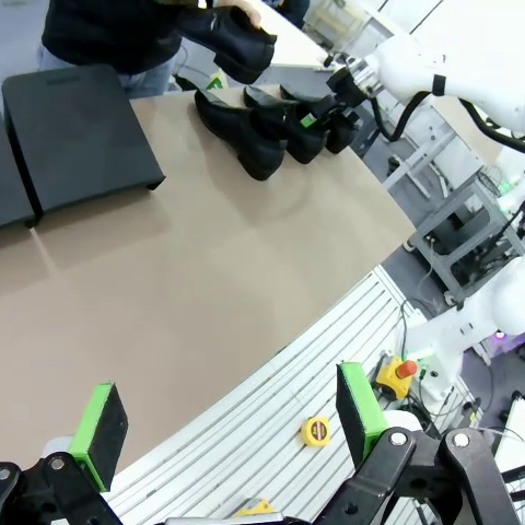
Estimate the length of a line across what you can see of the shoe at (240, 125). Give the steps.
Physical size: about 9.2 cm
Edge pixels: (225, 141), (256, 111)
Size in the image = sqrt((256 - 225)^2 + (141 - 111)^2) = 43 px
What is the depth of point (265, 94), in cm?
95.8
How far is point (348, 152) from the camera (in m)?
1.093
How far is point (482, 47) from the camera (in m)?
2.666
